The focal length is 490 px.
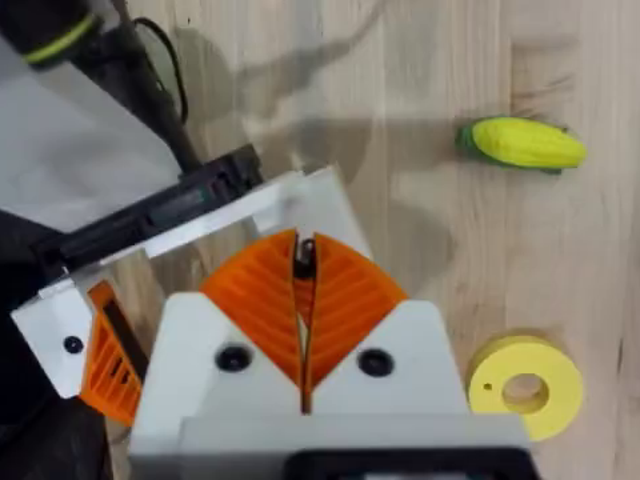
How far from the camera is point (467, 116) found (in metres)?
0.381

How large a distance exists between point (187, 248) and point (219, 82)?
140mm

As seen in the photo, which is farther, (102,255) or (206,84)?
(206,84)

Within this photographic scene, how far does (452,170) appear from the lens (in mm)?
389

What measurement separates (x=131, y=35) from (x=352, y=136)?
205 millimetres

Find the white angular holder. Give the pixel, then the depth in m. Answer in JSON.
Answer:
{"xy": [311, 194], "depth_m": 0.207}

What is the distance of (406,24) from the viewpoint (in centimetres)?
36.7

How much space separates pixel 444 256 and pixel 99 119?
307 millimetres

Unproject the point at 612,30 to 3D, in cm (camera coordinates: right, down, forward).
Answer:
(21.2, -15.3, 36.5)

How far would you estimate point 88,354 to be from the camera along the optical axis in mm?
242

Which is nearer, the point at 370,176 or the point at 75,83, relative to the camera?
the point at 75,83

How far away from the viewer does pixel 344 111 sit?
381 millimetres

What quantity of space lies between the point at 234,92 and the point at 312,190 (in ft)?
0.686

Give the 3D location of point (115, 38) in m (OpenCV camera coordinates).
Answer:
(-0.089, -0.088, 0.205)

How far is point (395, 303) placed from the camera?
15.4 centimetres

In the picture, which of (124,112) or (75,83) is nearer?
(75,83)

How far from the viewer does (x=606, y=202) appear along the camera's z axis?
0.391 meters

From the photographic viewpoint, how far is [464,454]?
4.12 inches
